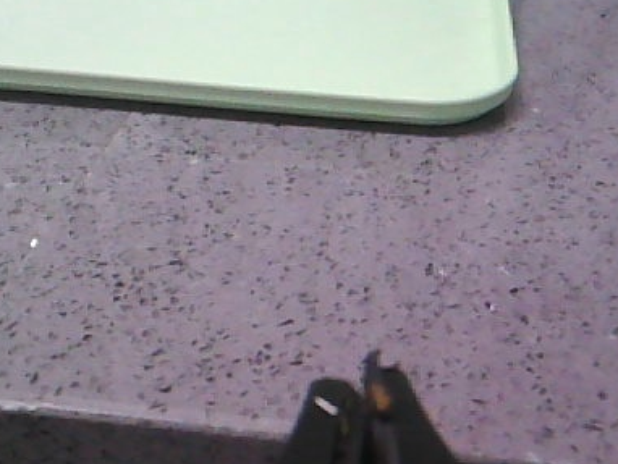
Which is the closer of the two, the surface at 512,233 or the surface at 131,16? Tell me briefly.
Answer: Pretty sure it's the surface at 512,233.
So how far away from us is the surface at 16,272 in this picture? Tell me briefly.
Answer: 0.218 metres, roughly.
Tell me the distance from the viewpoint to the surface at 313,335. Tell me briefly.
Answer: 0.198 metres or so.
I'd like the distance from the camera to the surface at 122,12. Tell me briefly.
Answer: Estimated at 0.359 metres.
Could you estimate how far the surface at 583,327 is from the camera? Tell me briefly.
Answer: Looks like 0.200 metres.
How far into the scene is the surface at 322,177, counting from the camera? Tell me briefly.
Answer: The camera is 0.257 metres from the surface at 322,177.
